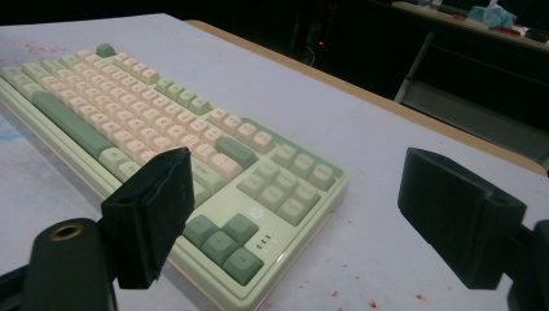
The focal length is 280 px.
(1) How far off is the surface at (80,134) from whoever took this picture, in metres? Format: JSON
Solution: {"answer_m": 0.240}
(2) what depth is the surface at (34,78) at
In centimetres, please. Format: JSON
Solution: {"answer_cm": 30.0}
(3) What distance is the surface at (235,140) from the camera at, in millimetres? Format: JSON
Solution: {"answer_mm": 257}
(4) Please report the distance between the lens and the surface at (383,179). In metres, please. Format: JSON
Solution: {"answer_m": 0.312}
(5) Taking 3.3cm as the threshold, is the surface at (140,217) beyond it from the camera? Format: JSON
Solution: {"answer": true}
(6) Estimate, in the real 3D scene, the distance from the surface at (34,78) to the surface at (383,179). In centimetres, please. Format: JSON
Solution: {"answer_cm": 39.5}
